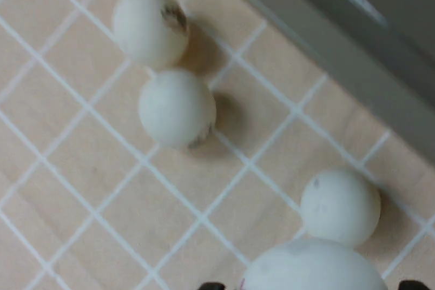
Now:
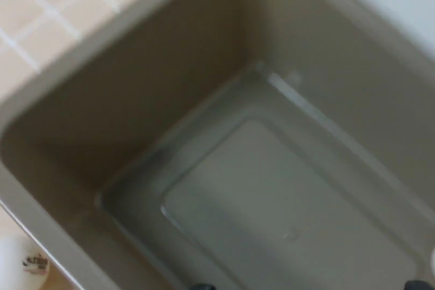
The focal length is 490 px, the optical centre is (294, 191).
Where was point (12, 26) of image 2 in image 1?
out of view
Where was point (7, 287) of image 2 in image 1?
[150, 46]
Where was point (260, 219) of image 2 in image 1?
out of view
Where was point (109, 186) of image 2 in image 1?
out of view
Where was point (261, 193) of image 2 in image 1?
out of view
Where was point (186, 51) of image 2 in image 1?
out of view
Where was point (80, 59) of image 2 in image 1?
out of view
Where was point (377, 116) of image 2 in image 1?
out of view
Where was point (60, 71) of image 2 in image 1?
out of view
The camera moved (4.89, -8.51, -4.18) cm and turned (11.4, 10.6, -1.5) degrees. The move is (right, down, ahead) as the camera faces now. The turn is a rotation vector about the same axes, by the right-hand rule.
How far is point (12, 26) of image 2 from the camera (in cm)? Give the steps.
In image 1: out of view, so can't triangulate
Estimated depth ≈ 38.8 cm
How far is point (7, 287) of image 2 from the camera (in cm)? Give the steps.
In image 1: (150, 46)
Lens distortion: small
With the camera's turn undone = (150, 46) rotated by (-11.4, -10.6, 1.5) degrees = (55, 136)
Disparity in y = 136 - 287 = -151 px
Pixels from centre = 136 - 191 = -55 px
Depth = (focal length · move down - pixels from centre · move ahead) / disparity = (490 · (-8.51) - (-55) · (-4.18)) / (-151) = (-4169.9 - 229.9) / (-151) = -4399.8 / (-151) = 29.1 cm
